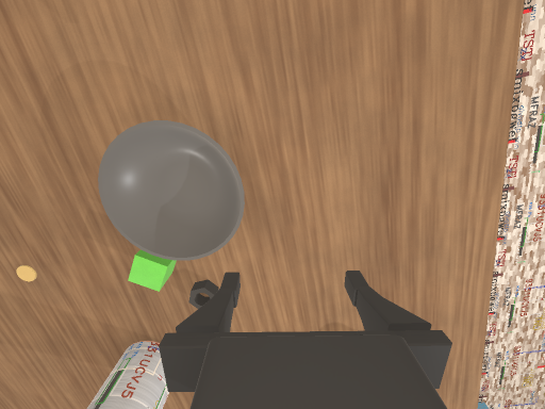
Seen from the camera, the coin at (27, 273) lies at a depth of twenty-five centimetres.
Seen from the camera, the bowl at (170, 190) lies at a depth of twenty-one centimetres.
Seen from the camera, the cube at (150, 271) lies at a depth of twenty-one centimetres.
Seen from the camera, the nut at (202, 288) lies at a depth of twenty-four centimetres.
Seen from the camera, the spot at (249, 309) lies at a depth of twenty-six centimetres.
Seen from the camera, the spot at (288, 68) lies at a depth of eighteen centimetres.
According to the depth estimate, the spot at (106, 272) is twenty-five centimetres from the camera.
